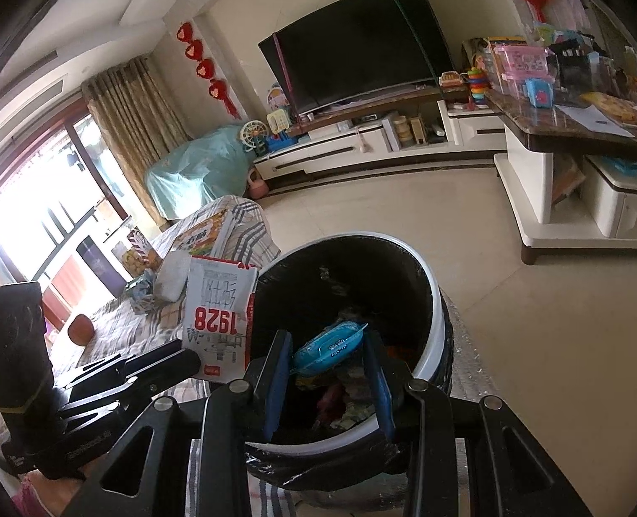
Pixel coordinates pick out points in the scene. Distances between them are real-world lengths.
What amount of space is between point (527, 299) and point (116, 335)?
3.393 feet

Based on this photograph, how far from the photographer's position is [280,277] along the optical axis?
0.27 meters

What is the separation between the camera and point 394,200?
1.29 metres

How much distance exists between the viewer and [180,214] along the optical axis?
2.15m

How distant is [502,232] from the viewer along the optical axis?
78.8cm

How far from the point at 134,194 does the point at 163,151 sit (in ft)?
1.87

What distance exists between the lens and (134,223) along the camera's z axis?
0.51 meters

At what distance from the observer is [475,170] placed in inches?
45.69

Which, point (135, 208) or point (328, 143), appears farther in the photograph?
point (135, 208)

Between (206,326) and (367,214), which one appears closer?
(206,326)

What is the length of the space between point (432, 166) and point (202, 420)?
1.59 m

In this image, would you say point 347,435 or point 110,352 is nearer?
point 347,435

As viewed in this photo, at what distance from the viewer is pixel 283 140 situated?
6.079ft

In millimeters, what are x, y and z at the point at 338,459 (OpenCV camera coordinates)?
(10, 104, 104)

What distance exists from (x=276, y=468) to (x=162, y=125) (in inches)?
123.44

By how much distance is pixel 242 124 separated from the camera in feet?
6.78

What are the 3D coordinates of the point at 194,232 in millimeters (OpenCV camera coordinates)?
(-256, -55, 492)

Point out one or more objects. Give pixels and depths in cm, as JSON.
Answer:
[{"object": "carton", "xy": [219, 318], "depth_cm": 15.1}, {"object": "blue plastic packet", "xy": [332, 347], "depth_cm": 10.6}]
